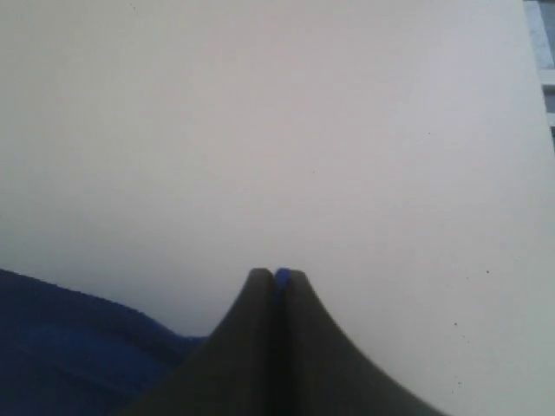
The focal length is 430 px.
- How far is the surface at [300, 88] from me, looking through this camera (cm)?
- roughly 40 cm
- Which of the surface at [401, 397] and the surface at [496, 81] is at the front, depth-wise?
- the surface at [401, 397]
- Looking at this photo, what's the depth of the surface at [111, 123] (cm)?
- roughly 39 cm
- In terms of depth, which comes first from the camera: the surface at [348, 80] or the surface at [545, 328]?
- the surface at [545, 328]
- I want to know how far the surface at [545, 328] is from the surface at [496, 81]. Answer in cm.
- roughly 22 cm
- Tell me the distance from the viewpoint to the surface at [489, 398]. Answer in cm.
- roughly 31 cm
